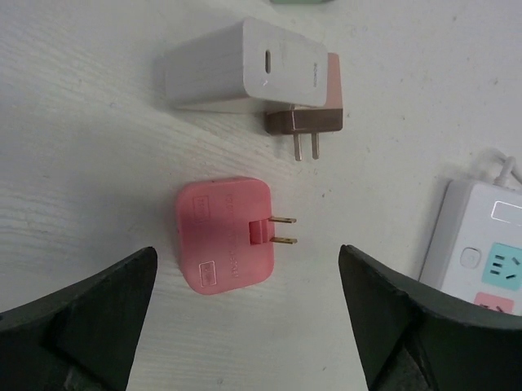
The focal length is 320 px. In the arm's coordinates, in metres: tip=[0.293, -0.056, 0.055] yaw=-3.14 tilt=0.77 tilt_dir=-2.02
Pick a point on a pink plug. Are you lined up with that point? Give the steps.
Pink plug: at (223, 216)
Spot straight below the gripper: (228, 233)
Offset right in the picture ≈ -0.003 m
Offset up in the picture ≈ 0.010 m
Picture right, in the arm's axes = (cos(yaw), sin(yaw)) = (cos(-3.14), sin(-3.14)) = (-1.000, -0.002)
Picture up, in the arm's axes = (-sin(yaw), cos(yaw)) = (0.002, -1.000)
Move = offset right × picture right + offset up × picture up = -0.003 × (-1.000, -0.002) + 0.010 × (0.002, -1.000) = (0.003, -0.010) m
Goal = tip + move = (0.293, -0.056) + (0.003, -0.010) = (0.296, -0.066) m
Length of the move = √(0.003² + (-0.010)²) = 0.010 m
Lined up (within 0.02 m)? 0.010 < 0.02, so yes
